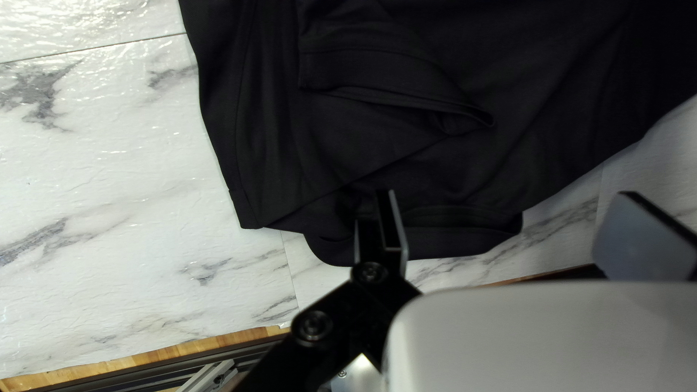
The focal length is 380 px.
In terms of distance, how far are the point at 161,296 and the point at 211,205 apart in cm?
10.5

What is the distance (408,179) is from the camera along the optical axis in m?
0.326

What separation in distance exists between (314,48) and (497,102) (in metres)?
0.154

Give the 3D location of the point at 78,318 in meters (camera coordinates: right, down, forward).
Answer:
(-0.238, 0.110, 0.351)

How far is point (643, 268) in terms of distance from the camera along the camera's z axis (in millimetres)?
126

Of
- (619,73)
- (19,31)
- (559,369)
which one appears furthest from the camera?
(619,73)

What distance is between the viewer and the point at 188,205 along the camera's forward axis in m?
0.324

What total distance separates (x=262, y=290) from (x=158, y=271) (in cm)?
9.5

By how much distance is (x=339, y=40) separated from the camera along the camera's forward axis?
277 millimetres

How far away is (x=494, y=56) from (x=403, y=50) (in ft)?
0.257

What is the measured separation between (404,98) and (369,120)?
31mm

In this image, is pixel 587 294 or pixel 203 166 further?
pixel 203 166

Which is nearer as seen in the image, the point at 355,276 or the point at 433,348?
the point at 433,348

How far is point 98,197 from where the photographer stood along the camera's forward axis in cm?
31.1

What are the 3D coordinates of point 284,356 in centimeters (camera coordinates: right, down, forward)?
(-1.3, 3.8, 9.1)

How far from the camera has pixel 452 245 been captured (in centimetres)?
33.2

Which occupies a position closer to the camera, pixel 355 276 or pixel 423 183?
pixel 355 276

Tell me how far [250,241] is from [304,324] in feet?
0.847

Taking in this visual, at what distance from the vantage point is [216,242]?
340mm

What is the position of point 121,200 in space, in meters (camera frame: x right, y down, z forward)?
(-0.177, 0.002, 0.315)

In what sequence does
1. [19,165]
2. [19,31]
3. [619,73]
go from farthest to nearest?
[619,73], [19,165], [19,31]

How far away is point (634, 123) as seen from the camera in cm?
33.0

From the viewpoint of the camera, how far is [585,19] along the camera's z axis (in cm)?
29.7
